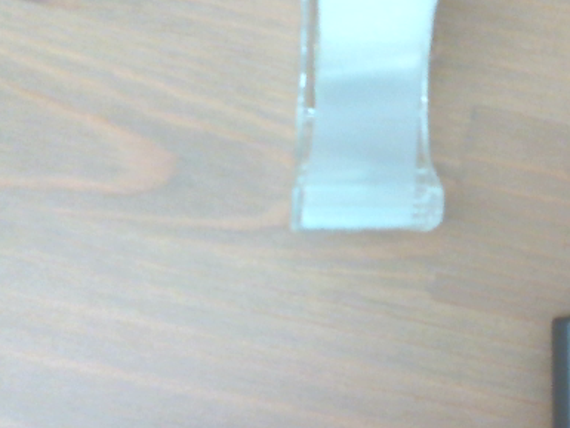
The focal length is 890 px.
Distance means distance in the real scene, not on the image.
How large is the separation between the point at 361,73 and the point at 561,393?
0.079 metres

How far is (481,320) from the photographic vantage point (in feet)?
0.645

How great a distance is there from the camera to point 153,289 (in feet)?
0.650

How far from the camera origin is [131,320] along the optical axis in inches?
7.77

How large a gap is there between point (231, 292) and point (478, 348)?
0.056 meters

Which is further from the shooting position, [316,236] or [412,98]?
[316,236]

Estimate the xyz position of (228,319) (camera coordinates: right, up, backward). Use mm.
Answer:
(-12, -23, -197)

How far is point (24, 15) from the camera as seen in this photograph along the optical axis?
208 mm

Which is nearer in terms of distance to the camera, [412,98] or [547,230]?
[412,98]

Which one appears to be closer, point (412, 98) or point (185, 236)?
point (412, 98)

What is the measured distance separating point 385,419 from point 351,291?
0.095 feet

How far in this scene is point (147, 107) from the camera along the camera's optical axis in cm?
20.4

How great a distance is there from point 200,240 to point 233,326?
0.067 feet

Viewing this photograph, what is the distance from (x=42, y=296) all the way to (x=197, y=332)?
0.035m

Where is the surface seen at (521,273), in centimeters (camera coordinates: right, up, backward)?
(5.3, -1.3, -19.8)

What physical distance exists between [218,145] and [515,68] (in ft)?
0.230

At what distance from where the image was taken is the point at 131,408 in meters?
0.195

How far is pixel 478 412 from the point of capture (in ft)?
0.635

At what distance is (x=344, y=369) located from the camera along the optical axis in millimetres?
195

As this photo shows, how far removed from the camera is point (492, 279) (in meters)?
0.198

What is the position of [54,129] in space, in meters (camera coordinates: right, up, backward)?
(-0.051, 0.019, -0.204)
